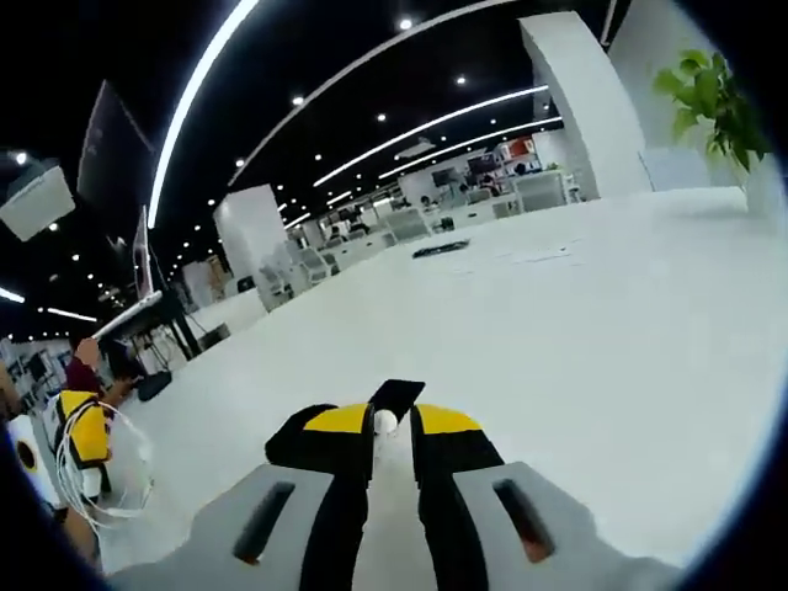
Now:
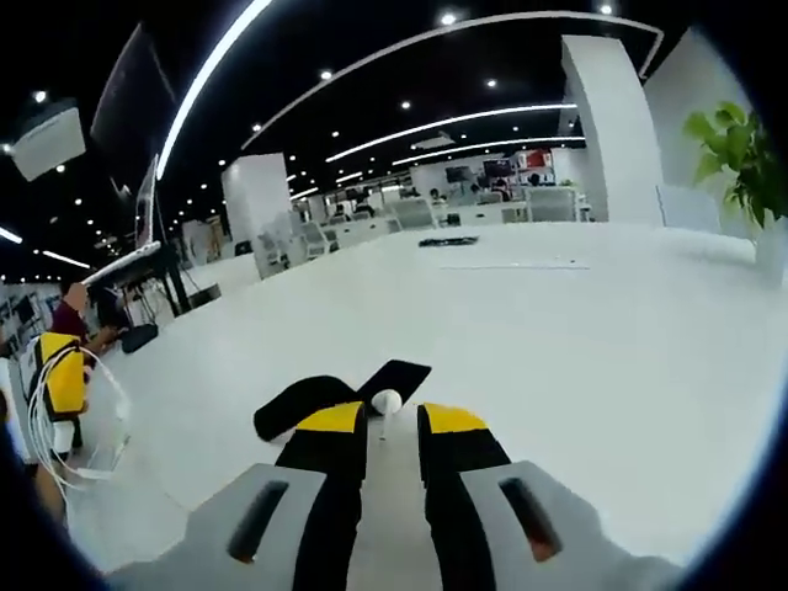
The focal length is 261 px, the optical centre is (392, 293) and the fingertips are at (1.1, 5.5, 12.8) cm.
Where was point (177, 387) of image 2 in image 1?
[196, 427]
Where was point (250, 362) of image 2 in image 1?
[260, 395]
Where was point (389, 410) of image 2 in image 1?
[384, 430]
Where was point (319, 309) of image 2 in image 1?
[321, 336]
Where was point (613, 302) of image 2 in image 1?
[607, 281]
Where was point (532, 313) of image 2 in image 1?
[525, 308]
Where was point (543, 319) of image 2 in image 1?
[536, 312]
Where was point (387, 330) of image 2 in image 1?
[384, 349]
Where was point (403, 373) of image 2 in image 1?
[398, 392]
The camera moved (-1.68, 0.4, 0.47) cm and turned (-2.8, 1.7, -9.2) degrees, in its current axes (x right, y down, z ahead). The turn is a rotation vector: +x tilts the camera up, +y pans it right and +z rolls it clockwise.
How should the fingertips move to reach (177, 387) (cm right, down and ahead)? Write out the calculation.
Match in image 1: (196, 427)
Lens distortion: too large to triangulate
Depth by eye: about 18.7 cm
Right of the camera: about -22.0 cm
Down from the camera: about 9.7 cm
From the fingertips = (right, down, depth) - fingertips = (-22.0, 9.7, 18.7) - (1.1, 5.5, 12.8) = (-23.1, 4.2, 5.9) cm
Would closing now pinch that exact spot? no
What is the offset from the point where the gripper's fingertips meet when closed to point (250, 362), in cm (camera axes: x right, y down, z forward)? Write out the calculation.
Match in image 1: (260, 395)
Lens distortion: too large to triangulate
Depth by eye: about 22.5 cm
Right of the camera: about -14.0 cm
Down from the camera: about 6.9 cm
From the fingertips = (right, down, depth) - fingertips = (-14.0, 6.9, 22.5) - (1.1, 5.5, 12.8) = (-15.1, 1.4, 9.7) cm
Would closing now pinch that exact spot? no
